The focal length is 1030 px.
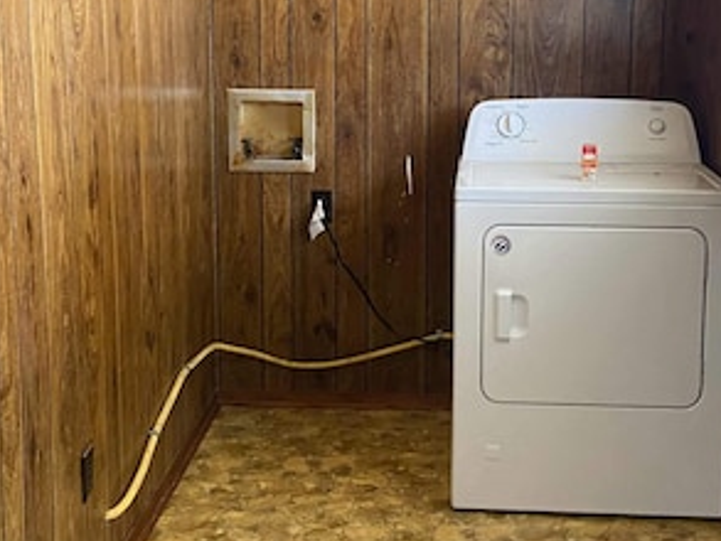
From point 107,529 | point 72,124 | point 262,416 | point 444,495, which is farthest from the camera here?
point 262,416

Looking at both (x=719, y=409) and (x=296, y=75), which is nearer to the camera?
(x=719, y=409)

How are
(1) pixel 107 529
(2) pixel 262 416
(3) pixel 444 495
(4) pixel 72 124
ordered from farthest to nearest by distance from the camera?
(2) pixel 262 416, (3) pixel 444 495, (1) pixel 107 529, (4) pixel 72 124

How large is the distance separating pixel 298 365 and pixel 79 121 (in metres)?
1.52

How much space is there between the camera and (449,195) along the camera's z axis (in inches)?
127

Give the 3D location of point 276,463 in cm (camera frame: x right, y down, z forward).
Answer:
(-23, 55, 302)

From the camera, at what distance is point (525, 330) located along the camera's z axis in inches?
101

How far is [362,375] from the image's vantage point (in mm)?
3401

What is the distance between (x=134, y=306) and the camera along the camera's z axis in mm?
2471

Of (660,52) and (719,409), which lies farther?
(660,52)

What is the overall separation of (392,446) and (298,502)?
436 millimetres

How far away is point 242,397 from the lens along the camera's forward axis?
11.3ft

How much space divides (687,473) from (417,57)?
143cm

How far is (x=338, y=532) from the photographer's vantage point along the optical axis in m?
2.63

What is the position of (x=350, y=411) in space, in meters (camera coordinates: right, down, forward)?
(-0.03, 0.45, 3.39)

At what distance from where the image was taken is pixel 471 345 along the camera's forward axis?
2592 millimetres

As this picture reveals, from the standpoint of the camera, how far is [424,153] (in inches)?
126

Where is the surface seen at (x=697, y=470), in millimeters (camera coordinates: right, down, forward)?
(852, 503, 2598)

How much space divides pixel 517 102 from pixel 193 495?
142 cm

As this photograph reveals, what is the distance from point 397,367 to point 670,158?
1122 millimetres

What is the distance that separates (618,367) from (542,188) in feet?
1.60

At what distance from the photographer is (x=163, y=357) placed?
278 centimetres

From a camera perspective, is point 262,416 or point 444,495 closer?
point 444,495
